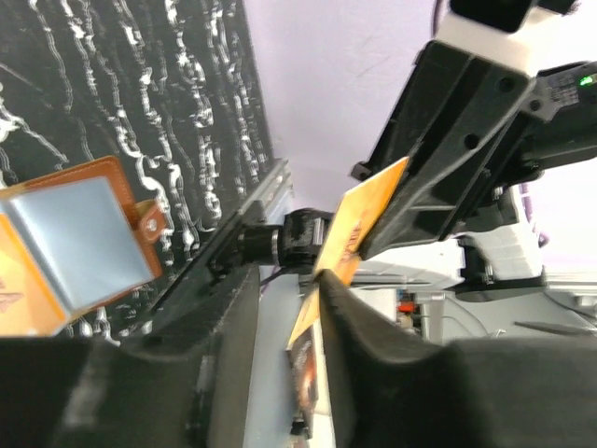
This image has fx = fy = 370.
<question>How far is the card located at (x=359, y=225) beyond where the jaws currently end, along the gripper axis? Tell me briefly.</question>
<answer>The card located at (x=359, y=225): 2.1 cm.</answer>
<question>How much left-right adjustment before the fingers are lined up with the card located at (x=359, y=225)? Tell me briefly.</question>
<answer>About 3.1 cm right, I think.</answer>
